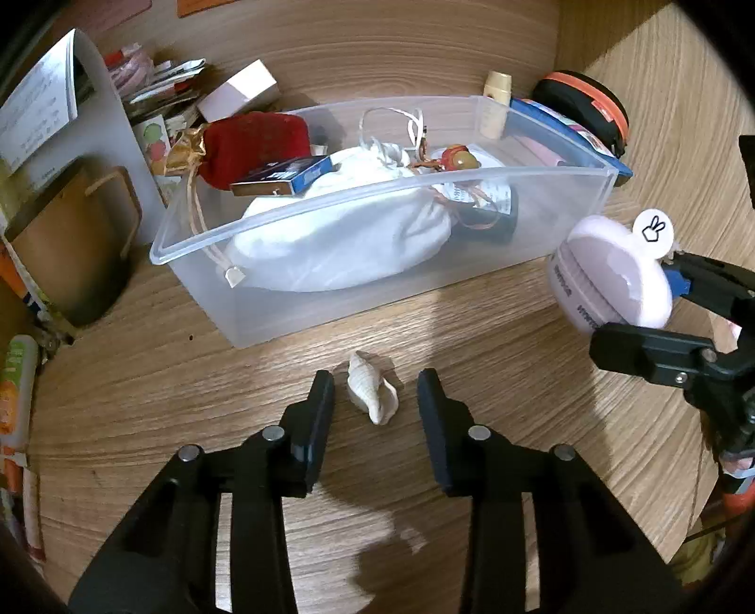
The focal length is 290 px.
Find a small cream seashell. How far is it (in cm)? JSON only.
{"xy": [372, 393], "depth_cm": 11.2}
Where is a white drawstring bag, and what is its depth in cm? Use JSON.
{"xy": [340, 236], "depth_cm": 11.0}
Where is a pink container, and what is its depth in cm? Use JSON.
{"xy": [609, 274], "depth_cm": 7.8}
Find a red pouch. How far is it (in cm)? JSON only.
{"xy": [255, 147], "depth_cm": 13.3}
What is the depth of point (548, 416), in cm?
11.4
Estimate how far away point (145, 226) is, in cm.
19.3
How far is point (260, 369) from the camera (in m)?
0.134
